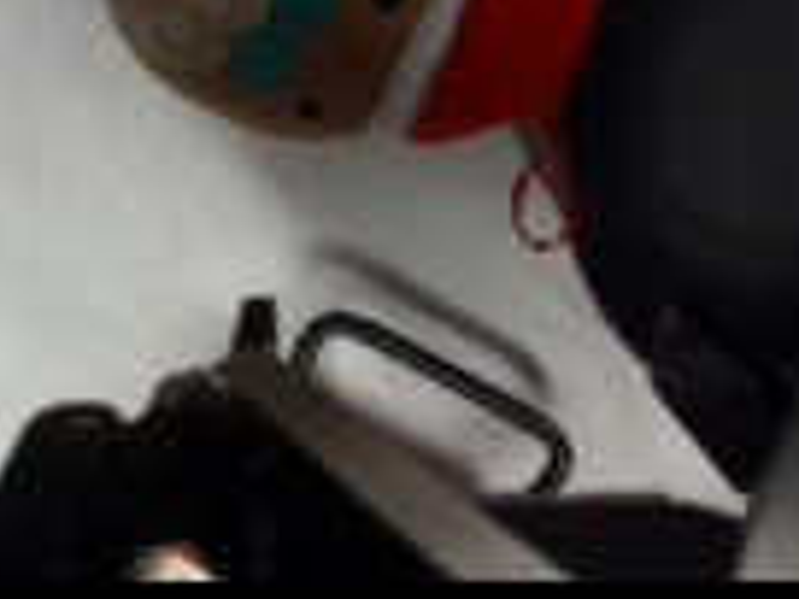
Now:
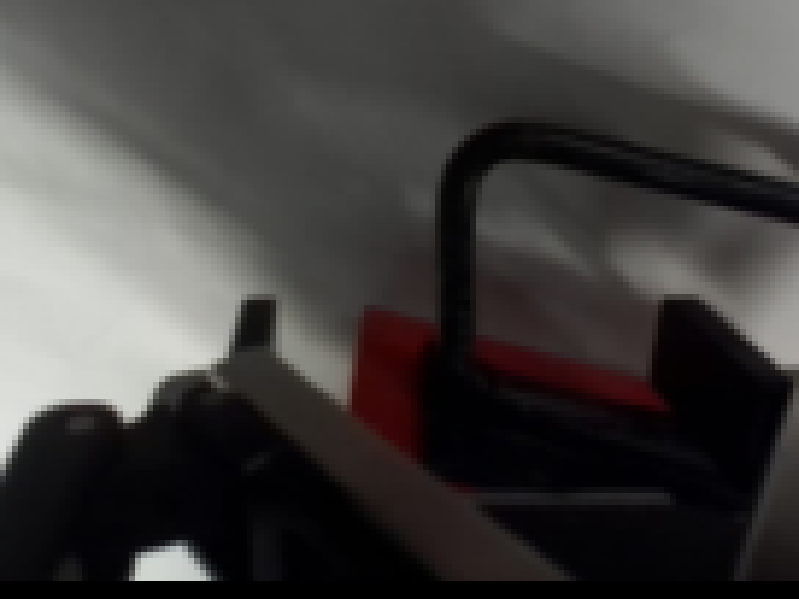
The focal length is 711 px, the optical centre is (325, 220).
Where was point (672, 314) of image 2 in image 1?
hidden
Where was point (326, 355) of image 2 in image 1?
hidden
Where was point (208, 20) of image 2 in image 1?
[166, 209]
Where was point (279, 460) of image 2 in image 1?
on the gripper
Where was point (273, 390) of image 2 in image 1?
on the gripper
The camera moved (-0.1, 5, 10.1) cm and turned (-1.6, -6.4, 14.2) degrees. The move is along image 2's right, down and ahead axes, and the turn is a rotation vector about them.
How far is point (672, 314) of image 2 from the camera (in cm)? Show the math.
Match in image 1: hidden, so can't triangulate
Estimated depth ≈ 14.2 cm
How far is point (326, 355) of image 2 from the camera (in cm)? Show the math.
Match in image 1: hidden, so can't triangulate
Estimated depth ≈ 20.7 cm
